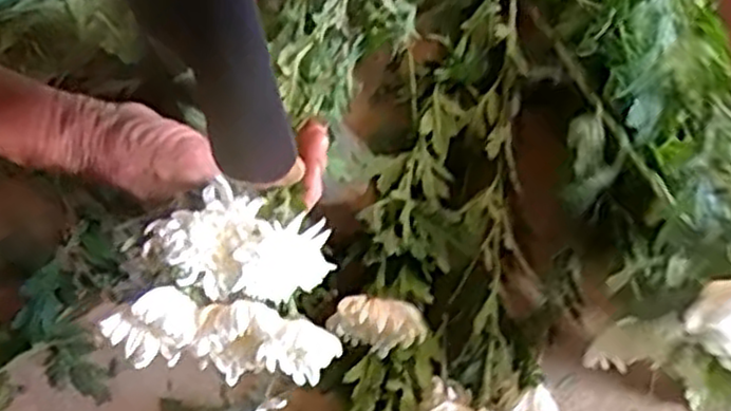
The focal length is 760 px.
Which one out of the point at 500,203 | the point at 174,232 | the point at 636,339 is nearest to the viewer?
the point at 174,232

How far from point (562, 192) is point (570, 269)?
67mm

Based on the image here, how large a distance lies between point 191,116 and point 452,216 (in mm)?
192

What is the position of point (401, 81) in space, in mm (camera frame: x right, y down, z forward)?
(30, -101, 626)

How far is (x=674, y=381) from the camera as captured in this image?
499mm

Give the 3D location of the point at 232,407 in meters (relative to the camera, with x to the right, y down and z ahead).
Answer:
(-0.086, 0.132, 0.499)

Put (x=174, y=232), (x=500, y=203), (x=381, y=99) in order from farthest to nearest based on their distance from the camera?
(x=381, y=99), (x=500, y=203), (x=174, y=232)

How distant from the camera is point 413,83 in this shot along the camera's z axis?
61.8cm

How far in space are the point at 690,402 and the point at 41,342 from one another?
0.43m

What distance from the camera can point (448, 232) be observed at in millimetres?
514

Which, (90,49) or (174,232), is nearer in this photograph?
(174,232)

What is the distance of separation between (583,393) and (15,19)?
0.54m

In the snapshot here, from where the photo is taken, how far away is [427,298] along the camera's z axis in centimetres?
50.1

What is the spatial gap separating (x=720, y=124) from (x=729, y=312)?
5.38 inches

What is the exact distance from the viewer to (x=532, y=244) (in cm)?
54.0

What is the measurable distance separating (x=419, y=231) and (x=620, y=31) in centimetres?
21.7

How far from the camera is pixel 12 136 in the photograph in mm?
400

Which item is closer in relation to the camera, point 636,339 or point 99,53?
point 636,339

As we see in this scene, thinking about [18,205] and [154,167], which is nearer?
[154,167]

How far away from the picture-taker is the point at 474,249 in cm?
51.2

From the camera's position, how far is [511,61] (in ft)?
1.92

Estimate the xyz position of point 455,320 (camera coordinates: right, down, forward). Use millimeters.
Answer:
(60, 76, 506)

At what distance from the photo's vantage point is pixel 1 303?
538 millimetres
